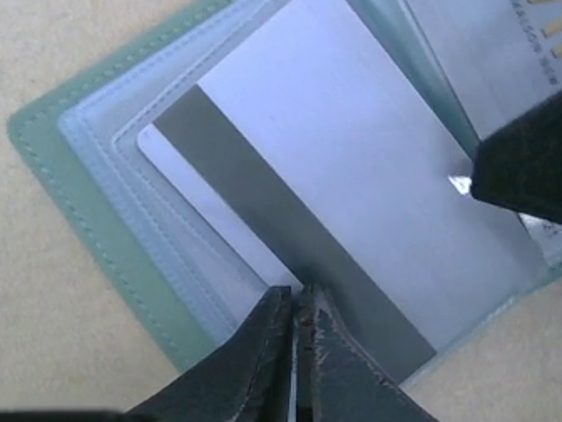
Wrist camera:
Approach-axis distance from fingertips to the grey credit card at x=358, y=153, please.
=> about 0.03 metres
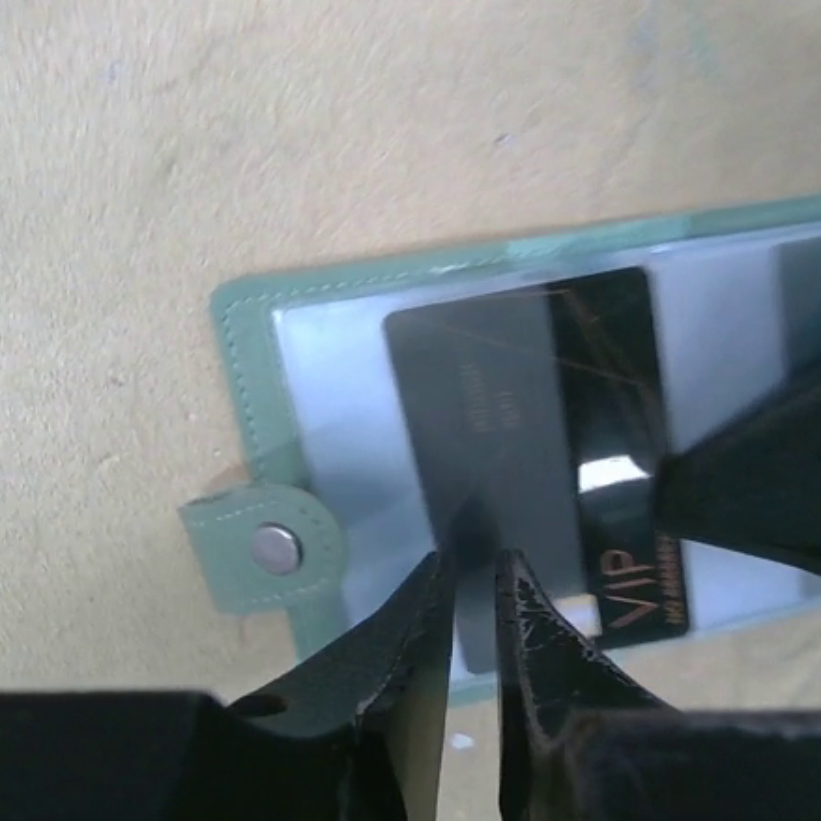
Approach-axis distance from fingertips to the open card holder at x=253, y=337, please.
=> about 0.03 metres
